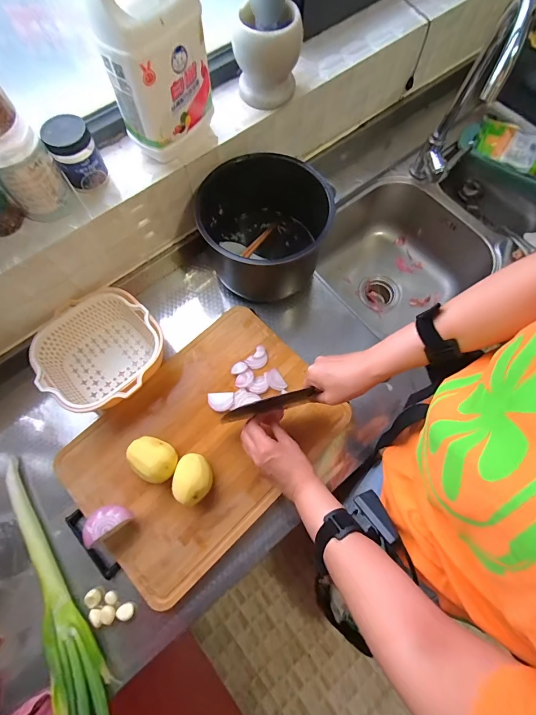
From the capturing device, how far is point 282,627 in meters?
1.143

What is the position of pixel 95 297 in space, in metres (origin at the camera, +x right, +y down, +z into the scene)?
(-0.323, -0.112, 0.658)

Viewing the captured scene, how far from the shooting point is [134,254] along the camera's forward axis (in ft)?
2.191

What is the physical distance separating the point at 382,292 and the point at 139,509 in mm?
780

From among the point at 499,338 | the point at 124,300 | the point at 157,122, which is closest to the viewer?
the point at 499,338

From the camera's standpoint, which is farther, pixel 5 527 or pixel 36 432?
pixel 36 432

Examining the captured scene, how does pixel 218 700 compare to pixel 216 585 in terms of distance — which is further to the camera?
pixel 218 700

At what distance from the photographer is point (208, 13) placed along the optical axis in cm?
57.9

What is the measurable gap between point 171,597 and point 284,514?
210 millimetres

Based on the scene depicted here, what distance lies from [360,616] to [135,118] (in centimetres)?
69.1

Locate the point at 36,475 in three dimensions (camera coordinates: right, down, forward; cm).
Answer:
(-66.3, 33.8, 100.7)

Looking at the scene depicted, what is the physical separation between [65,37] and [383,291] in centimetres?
82.3

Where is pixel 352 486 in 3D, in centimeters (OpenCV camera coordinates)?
(15.0, 23.0, 62.7)

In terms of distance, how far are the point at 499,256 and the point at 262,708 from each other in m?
1.409

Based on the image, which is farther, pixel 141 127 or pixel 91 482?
pixel 91 482

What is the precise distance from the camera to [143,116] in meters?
0.507

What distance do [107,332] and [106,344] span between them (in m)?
0.026

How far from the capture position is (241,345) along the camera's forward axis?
673mm

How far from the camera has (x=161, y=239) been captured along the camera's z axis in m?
0.686

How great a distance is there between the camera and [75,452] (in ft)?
1.973

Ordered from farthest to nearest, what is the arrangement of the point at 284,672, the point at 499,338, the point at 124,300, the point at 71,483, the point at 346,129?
the point at 284,672 > the point at 346,129 > the point at 124,300 > the point at 71,483 > the point at 499,338

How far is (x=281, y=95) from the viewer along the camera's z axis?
24.42 inches

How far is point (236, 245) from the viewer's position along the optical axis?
0.738m
